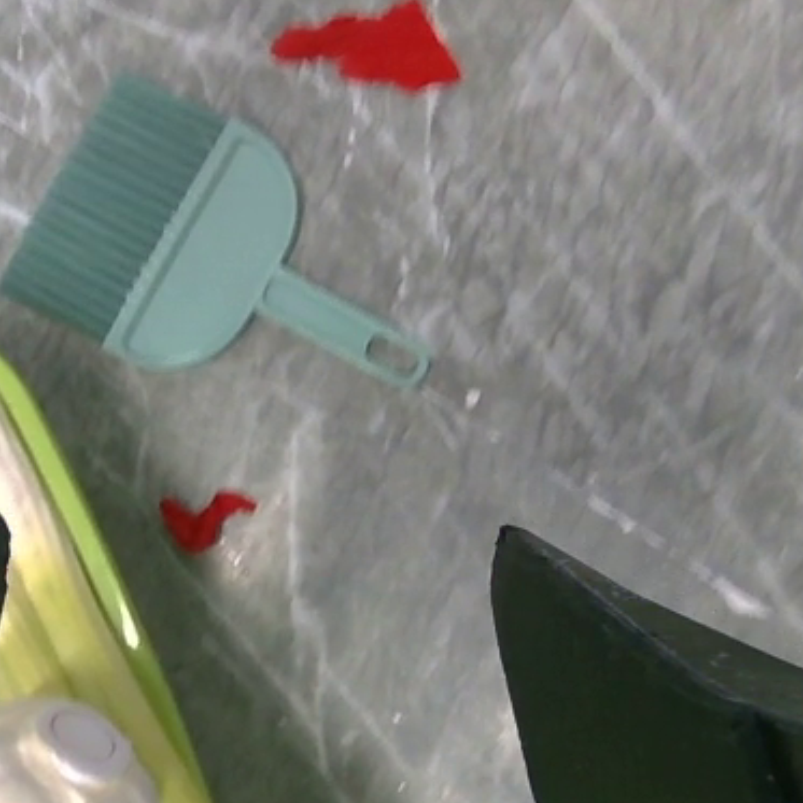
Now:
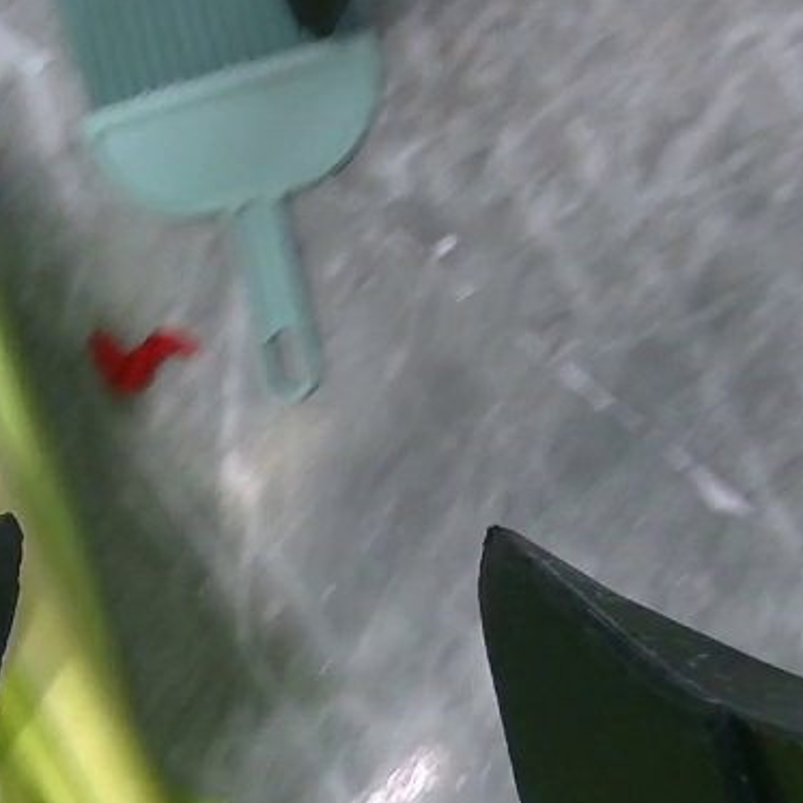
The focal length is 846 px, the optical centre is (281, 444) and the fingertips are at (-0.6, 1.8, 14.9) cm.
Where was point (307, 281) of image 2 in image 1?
[352, 438]
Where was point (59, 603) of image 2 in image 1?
[178, 770]
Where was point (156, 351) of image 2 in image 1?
[221, 510]
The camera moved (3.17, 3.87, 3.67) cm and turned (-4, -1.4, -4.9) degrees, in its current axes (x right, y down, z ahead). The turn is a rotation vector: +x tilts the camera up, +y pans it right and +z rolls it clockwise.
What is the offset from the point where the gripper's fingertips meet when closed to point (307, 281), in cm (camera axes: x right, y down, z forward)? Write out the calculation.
Match in image 1: (352, 438)
Lens distortion: small
Corrected for the turn = (352, 438) rotated by (4, 1.4, 4.9) degrees = (376, 386)
Parallax in y = 386 − 281 = 105 px
Pixels from centre = 386 − 444 = -58 px
Depth = (focal length × move down − pixels from centre × move ahead) ÷ parallax = (846 × 3.87 − (-58) × 3.67) ÷ 105 = (3274.02 − (-212.86)) ÷ 105 = 3486.88 ÷ 105 = 33.2 cm
Right of the camera = (x − centre x) × depth ÷ focal length = (307 − 281) × 33.2 ÷ 846 = 1.0 cm
Down from the camera = (y − centre y) × depth ÷ focal length = (281 − 444) × 33.2 ÷ 846 = -6.4 cm
Offset = (right, down, depth) − fingertips = (1.0, -6.4, 33.2) − (-0.6, 1.8, 14.9) = (1.6, -8.2, 18.3) cm
Is that point where the fingertips would close? no
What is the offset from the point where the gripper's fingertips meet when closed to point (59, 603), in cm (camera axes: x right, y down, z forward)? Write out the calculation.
Match in image 1: (178, 770)
Lens distortion: small
Corrected for the turn = (178, 770) rotated by (4, 1.4, 4.9) degrees = (177, 694)
Parallax in x = 177 − 59 = 118 px
Pixels from centre = 177 − 281 = -104 px
Depth = (focal length × move right − pixels from centre × move ahead) ÷ parallax = (846 × 3.17 − (-104) × 3.67) ÷ 118 = (2681.82 − (-381.68)) ÷ 118 = 3063.5 ÷ 118 = 26.0 cm
Right of the camera = (x − centre x) × depth ÷ focal length = (59 − 281) × 26.0 ÷ 846 = -6.8 cm
Down from the camera = (y − centre y) × depth ÷ focal length = (603 − 444) × 26.0 ÷ 846 = 4.9 cm
Offset = (right, down, depth) − fingertips = (-6.8, 4.9, 26.0) − (-0.6, 1.8, 14.9) = (-6.2, 3.1, 11.1) cm
Is that point where the fingertips would close? no
